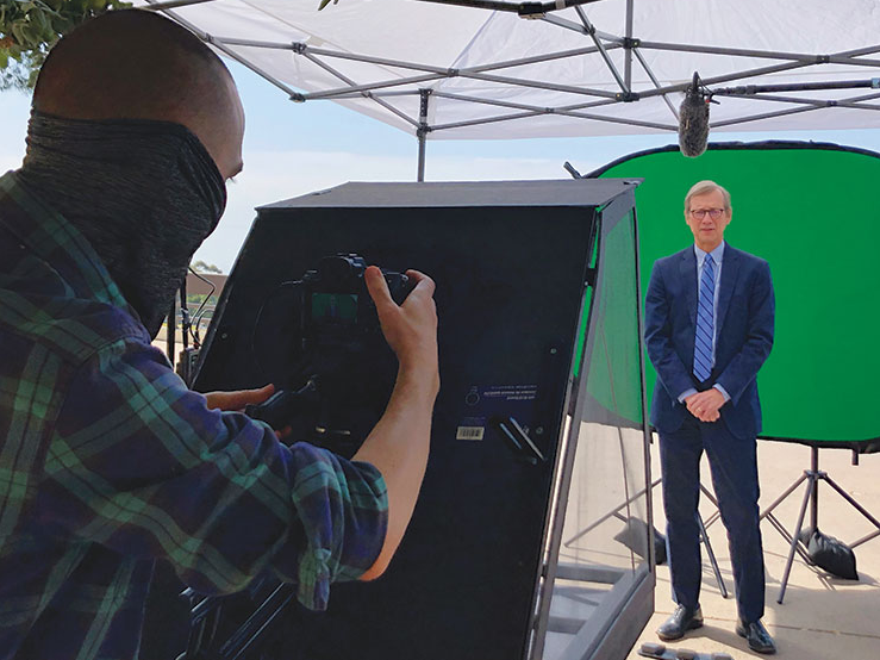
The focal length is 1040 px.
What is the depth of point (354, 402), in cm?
169.7
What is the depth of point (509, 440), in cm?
164.7
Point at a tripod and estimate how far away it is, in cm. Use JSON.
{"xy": [811, 502], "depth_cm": 391.0}
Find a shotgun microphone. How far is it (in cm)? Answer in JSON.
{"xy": [694, 119], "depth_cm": 360.4}
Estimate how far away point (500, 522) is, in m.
1.645
